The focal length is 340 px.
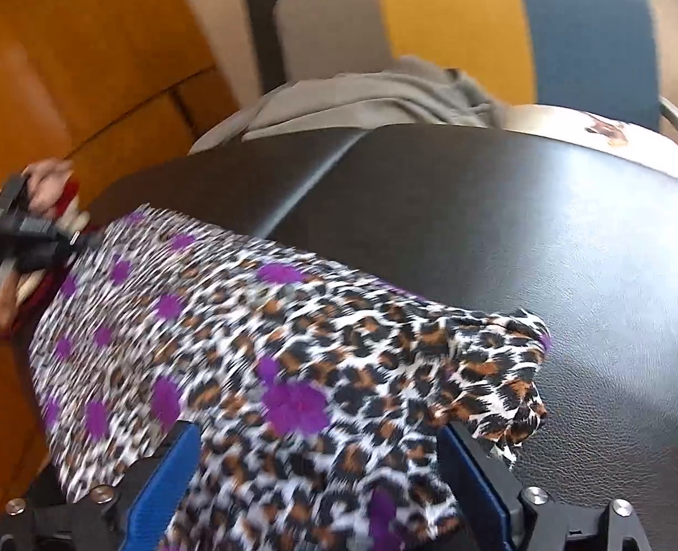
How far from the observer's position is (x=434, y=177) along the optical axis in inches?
11.46

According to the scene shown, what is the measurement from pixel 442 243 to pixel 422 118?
50.7 cm

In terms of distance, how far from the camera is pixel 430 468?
0.360 feet

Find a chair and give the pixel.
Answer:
(581, 26)

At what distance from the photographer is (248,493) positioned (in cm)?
11.4

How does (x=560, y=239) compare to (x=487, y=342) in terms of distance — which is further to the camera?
(x=560, y=239)

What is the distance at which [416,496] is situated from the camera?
0.336ft

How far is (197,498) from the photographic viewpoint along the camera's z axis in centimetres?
11.6

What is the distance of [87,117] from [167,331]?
45.32 inches

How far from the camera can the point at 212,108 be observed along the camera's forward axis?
1.298 metres

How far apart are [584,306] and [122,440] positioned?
0.275 metres

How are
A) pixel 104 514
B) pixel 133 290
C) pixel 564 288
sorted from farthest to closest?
pixel 133 290, pixel 564 288, pixel 104 514

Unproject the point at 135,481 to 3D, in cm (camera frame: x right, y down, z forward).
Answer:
(-5.4, 5.2, 6.5)

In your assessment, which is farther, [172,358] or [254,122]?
[254,122]

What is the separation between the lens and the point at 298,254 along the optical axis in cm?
23.9

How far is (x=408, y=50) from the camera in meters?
0.731

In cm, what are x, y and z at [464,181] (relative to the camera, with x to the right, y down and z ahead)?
(11.0, -8.5, 27.5)

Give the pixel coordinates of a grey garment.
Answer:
[362, 98]

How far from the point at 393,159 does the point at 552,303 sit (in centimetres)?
22.6
